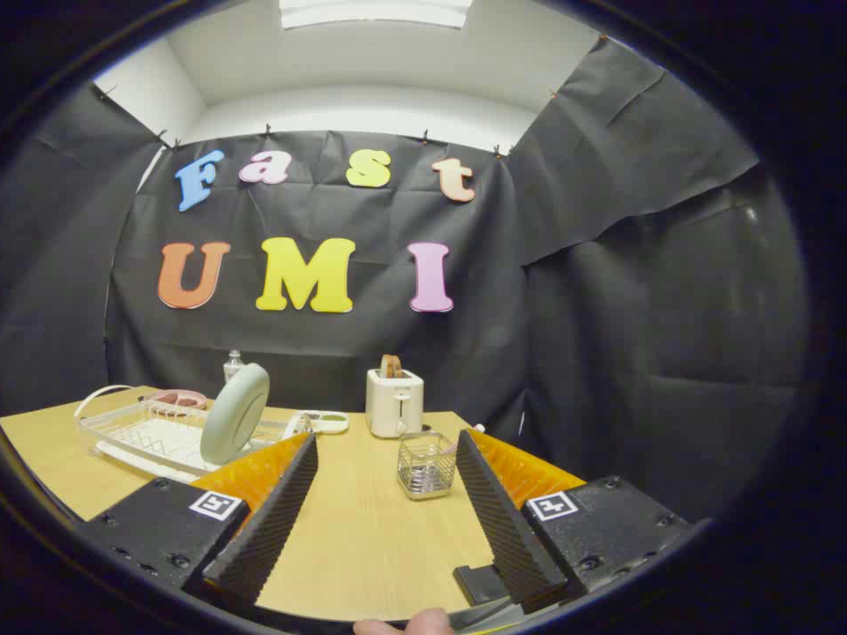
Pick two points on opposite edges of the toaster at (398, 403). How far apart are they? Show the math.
Real size: about 13.1 cm
Opposite edges: (366, 402), (423, 405)
Size in pixels = sqrt((423 - 366)^2 + (405 - 402)^2) = 57 px
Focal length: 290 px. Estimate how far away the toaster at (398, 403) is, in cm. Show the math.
Distance = focal length * real size / size in pixels = 290 * 13.1 / 57 = 66.6 cm
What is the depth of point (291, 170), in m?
0.958
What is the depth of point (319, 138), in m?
0.989
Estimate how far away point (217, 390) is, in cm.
85.7
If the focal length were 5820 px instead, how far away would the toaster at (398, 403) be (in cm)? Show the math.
Distance = focal length * real size / size in pixels = 5820 * 13.1 / 57 = 1337.6 cm
